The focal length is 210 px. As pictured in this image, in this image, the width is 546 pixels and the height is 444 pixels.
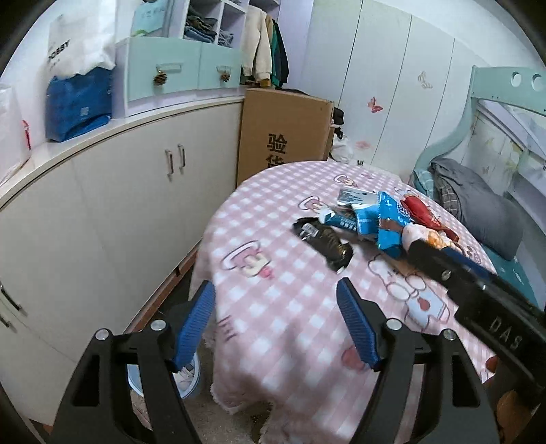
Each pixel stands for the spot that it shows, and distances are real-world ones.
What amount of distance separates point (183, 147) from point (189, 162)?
9.5 cm

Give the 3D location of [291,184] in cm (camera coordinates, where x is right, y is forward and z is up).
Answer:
(2.9, 36.4, 7.7)

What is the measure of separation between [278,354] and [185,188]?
82.6 cm

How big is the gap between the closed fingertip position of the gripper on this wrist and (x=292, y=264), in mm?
94

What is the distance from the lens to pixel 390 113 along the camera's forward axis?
1.281 meters

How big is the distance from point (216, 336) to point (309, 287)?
0.331 ft

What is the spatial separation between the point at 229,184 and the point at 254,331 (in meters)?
1.140

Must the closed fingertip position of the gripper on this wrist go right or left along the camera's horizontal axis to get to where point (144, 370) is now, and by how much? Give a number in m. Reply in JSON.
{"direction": "left", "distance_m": 0.041}

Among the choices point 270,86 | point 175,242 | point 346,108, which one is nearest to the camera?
point 175,242

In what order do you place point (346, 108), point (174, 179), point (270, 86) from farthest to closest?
1. point (346, 108)
2. point (270, 86)
3. point (174, 179)

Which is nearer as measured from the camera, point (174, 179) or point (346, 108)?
point (174, 179)

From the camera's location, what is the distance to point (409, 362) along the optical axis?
48mm

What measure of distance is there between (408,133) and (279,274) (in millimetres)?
1737

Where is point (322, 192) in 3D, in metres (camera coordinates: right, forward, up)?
(0.084, 0.360, 0.063)

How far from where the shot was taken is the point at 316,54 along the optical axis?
3.869 ft

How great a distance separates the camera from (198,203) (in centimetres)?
96.1

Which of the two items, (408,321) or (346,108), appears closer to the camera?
(408,321)

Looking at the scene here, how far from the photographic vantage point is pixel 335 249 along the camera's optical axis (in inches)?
8.99

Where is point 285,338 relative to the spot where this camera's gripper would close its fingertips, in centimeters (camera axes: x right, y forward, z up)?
(0.9, 2.5, -5.6)

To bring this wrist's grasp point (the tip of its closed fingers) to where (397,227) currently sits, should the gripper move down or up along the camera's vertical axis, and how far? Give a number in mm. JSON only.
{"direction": "up", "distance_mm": 36}

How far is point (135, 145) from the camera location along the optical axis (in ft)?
1.617

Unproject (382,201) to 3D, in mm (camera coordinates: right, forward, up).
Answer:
(133, 234, 33)

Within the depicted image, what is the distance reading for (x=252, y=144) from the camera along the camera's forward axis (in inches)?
42.63

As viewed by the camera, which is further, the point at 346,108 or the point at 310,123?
the point at 346,108

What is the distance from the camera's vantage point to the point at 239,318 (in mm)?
165

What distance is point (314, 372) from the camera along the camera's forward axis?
0.134m

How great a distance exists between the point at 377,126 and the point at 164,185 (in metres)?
1.555
